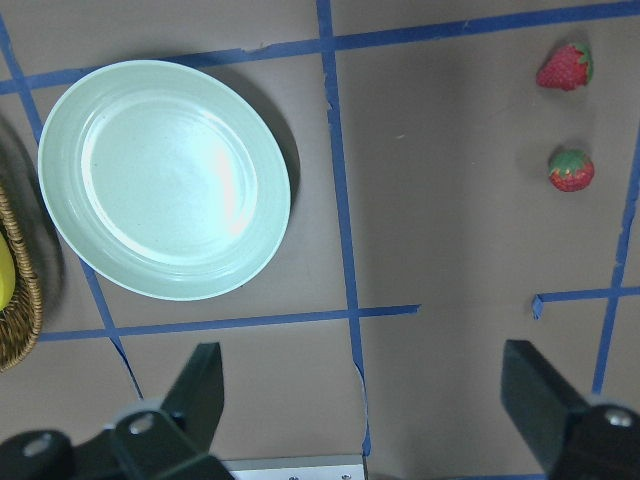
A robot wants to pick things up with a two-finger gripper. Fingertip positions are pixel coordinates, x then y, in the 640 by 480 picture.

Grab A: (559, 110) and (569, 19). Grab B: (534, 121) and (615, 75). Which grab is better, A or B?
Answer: A

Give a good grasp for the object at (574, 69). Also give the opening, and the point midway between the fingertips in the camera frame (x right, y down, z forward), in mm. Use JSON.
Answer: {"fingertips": [[545, 103], [575, 27]], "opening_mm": 53, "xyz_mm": [166, -123, 333]}

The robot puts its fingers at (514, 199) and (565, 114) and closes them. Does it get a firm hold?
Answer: No

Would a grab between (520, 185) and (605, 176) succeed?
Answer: Yes

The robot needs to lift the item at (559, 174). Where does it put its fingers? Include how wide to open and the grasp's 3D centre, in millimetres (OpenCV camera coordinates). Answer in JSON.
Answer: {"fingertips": [[541, 193], [589, 138]], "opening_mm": 53, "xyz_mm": [185, -56, 365]}

